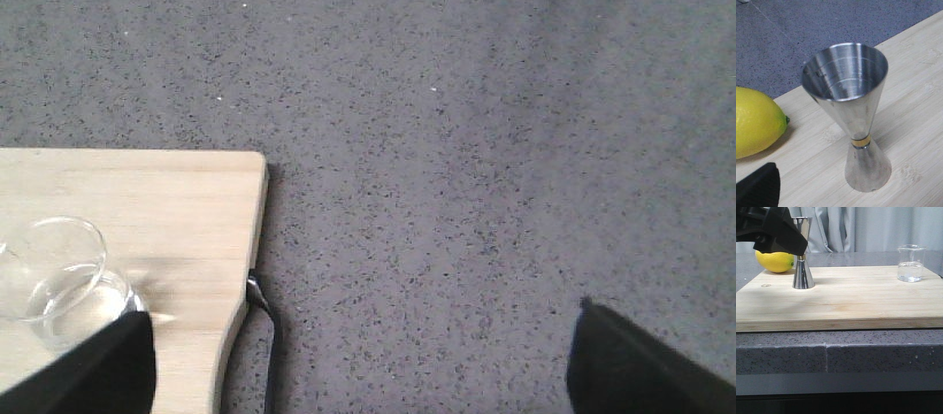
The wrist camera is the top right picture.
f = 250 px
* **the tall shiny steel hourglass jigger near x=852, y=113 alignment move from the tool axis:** Left 11 mm, up 24 mm.
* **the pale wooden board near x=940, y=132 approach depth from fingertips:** 119 mm.
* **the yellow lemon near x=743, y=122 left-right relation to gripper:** Left.
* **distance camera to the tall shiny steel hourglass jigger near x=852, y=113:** 133 mm.
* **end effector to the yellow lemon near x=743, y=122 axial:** 90 mm.
